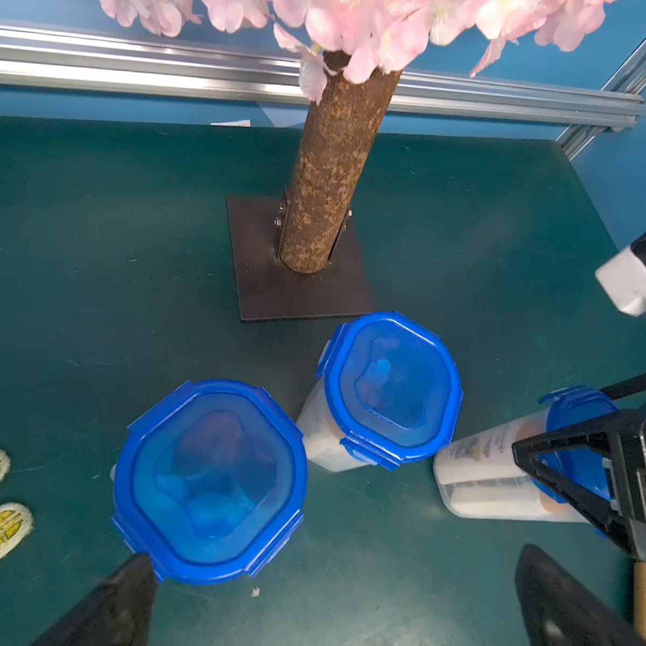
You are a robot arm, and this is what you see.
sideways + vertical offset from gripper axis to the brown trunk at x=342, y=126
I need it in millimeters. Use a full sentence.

In the gripper's frame, pointing the fingers straight at the brown trunk at x=342, y=126 calls for a shift of 6mm to the right and 104mm up.

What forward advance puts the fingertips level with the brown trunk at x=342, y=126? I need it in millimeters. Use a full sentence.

The remaining forward travel before the fingers are even with the brown trunk at x=342, y=126 is 211mm.

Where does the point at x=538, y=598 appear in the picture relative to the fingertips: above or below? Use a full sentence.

The point at x=538, y=598 appears below the fingertips in the picture.

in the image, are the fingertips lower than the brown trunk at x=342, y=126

Yes.

